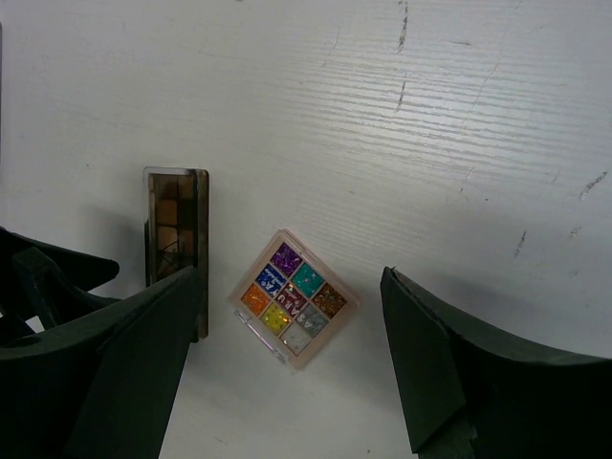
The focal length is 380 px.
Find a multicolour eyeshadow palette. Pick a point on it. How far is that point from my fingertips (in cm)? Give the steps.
Where the fingertips would meet: at (290, 276), depth ≈ 14.9 cm
Multicolour eyeshadow palette: at (294, 303), depth ≈ 24.8 cm
Ahead = object depth − fingertip depth = 24.8 − 14.9 = 9.9 cm
Right of the fingertips ≈ -0.2 cm
Down from the fingertips ≈ 2.9 cm
Straight-line distance = √(ahead² + right² + down²) = √(9.9² + (-0.2)² + 2.9²) = 10.3 cm
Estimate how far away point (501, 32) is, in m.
0.188
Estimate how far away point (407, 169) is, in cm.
21.4
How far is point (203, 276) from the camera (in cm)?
27.6
